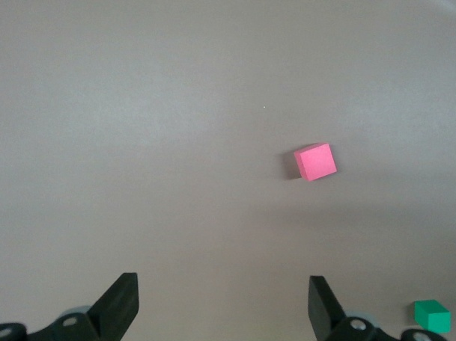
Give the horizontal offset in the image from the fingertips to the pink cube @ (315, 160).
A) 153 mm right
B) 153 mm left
A
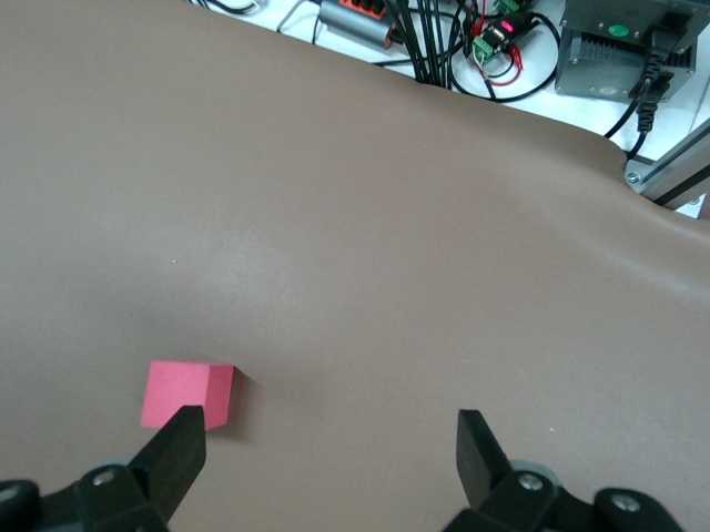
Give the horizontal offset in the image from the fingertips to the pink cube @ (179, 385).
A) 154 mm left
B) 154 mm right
A
